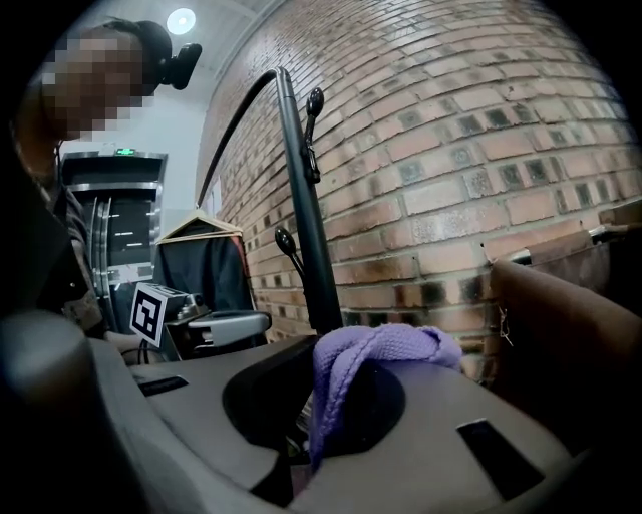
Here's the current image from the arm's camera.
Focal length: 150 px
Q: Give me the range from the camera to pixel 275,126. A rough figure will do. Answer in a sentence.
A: It's about 516 mm away.
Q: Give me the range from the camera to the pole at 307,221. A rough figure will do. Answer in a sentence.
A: It's about 134 mm away.
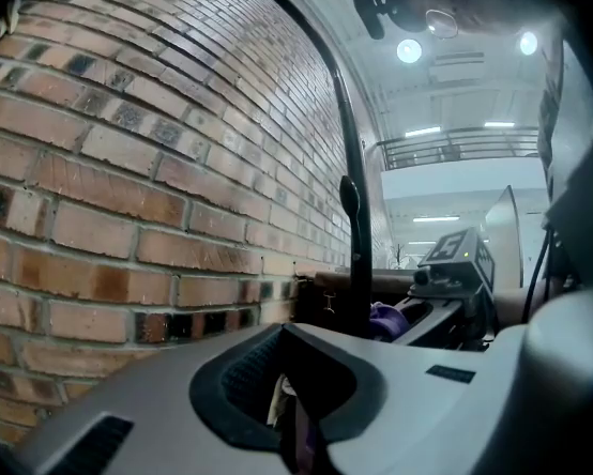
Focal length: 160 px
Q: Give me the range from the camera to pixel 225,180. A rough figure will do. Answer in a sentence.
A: It's about 288 mm away.
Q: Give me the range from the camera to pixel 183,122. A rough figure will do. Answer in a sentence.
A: It's about 212 mm away.
